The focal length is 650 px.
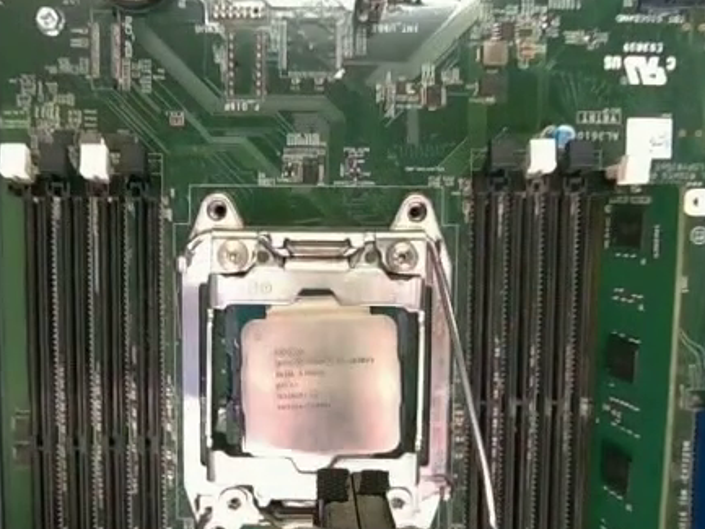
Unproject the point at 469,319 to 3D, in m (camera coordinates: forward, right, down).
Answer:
(0.187, 0.033, 0.016)

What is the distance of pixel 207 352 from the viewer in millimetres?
177

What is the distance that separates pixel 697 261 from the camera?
19.2cm

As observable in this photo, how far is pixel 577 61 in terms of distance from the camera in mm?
185

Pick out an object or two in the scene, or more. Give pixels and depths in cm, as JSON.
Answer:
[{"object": "motherboard", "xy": [287, 64], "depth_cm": 17.8}, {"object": "silvery frame cpu cover", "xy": [315, 266], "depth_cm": 17.7}, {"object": "silver-grey square cpu", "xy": [321, 378], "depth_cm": 17.8}]

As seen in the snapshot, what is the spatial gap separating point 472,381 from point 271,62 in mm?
107

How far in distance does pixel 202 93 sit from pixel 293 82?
0.084ft

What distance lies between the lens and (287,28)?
17.7cm

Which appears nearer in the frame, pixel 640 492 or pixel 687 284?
pixel 640 492

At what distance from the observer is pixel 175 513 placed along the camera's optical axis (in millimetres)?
186

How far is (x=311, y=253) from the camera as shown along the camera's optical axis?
0.177 meters

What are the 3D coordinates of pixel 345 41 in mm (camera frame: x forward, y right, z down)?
(179, -2, -62)

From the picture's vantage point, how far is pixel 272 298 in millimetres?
176

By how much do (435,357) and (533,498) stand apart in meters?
0.051

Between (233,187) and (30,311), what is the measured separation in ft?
0.219

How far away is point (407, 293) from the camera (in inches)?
7.06
